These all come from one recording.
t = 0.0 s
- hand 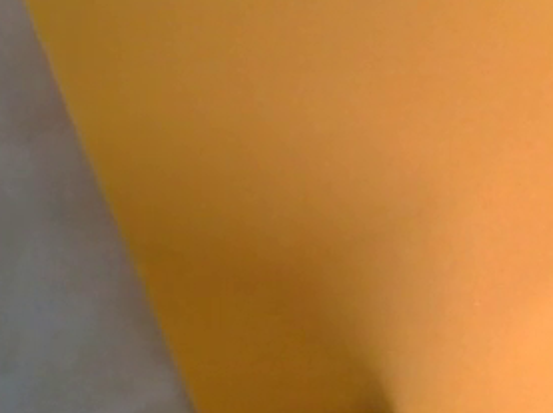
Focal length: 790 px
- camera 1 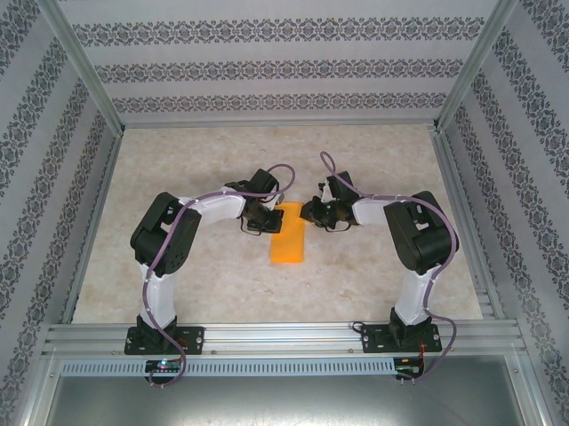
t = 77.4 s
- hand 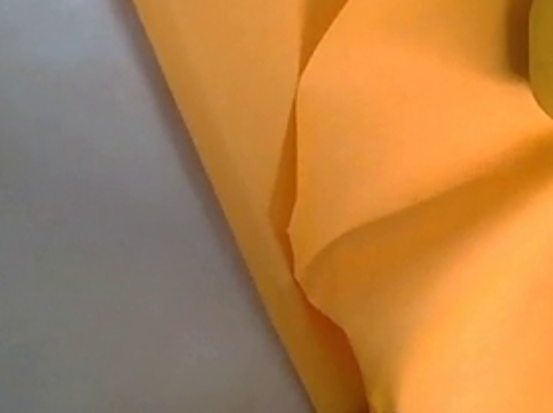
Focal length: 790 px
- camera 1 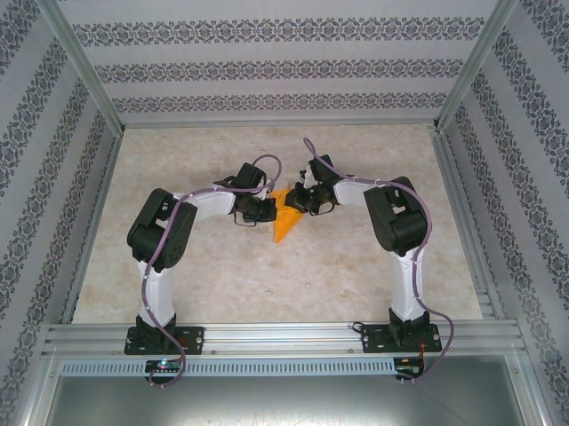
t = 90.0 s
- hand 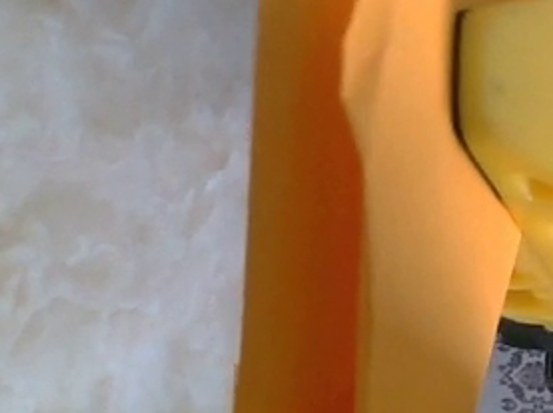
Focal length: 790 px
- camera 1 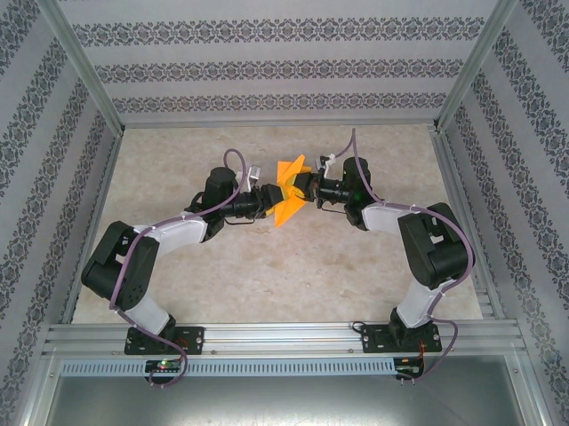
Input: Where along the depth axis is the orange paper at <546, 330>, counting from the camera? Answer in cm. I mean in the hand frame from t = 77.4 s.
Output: 10.1 cm.
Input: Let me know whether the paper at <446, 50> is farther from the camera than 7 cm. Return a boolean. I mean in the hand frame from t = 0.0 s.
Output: True
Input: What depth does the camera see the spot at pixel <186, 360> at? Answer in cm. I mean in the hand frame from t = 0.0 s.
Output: 8.5 cm.
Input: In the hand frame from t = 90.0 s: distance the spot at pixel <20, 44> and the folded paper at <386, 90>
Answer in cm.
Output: 21.7 cm.
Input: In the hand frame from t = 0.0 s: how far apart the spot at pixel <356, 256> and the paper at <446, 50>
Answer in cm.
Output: 2.5 cm.
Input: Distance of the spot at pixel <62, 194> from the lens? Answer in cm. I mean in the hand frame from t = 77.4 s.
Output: 7.9 cm.
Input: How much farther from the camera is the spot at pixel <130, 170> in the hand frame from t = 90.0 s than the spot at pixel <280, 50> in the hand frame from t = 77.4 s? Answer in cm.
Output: 22.8 cm.
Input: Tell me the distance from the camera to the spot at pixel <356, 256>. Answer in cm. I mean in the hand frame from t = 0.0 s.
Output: 8.7 cm.
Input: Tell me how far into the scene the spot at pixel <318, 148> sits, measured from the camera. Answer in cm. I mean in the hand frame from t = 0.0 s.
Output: 8.3 cm.
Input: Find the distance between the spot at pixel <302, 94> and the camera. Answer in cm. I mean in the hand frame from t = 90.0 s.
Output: 6.6 cm.
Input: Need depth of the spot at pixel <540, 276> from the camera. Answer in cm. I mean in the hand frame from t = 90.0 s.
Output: 10.7 cm.
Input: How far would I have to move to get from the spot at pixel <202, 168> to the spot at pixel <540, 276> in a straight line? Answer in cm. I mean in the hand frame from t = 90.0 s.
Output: 25.9 cm.
